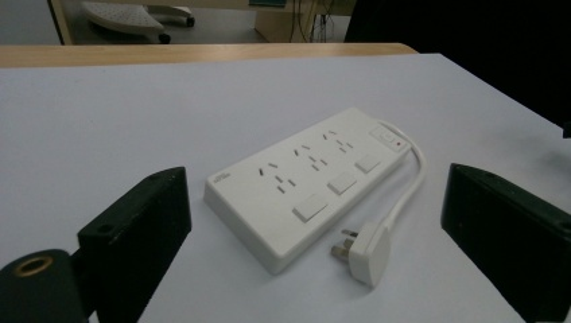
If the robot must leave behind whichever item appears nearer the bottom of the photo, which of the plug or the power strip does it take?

the power strip

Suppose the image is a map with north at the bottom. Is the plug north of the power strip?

yes

